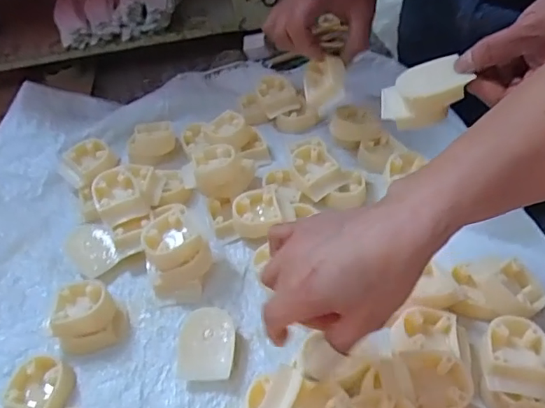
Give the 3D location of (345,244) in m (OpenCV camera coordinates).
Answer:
(0.043, 0.023, 0.291)

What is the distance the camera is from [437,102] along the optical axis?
450 mm

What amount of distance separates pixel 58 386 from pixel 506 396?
0.360 m

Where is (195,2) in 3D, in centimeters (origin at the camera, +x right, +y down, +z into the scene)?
(-12.6, -33.0, 82.2)

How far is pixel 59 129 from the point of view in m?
0.651

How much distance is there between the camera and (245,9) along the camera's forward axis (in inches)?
29.34

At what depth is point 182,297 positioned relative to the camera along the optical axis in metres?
0.487

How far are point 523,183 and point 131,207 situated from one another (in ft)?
1.223

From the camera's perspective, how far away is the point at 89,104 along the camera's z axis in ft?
2.364

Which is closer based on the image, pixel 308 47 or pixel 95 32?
pixel 308 47

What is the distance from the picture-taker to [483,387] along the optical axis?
1.326 ft

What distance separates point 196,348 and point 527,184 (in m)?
0.290

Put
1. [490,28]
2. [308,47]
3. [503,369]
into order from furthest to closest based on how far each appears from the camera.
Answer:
1. [490,28]
2. [308,47]
3. [503,369]

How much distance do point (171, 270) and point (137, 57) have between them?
0.452 m

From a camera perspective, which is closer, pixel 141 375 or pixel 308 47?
pixel 141 375

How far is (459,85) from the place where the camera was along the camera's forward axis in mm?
441

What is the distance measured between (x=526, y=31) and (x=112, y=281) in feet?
1.450

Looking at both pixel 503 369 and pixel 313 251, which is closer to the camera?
pixel 313 251

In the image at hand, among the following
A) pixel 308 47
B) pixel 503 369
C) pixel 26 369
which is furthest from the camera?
pixel 308 47

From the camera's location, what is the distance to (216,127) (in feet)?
2.074

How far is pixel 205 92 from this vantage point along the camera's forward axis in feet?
2.373

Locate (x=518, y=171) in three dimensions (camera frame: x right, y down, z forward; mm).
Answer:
(142, -19, 291)

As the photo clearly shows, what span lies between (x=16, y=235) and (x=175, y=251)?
220mm
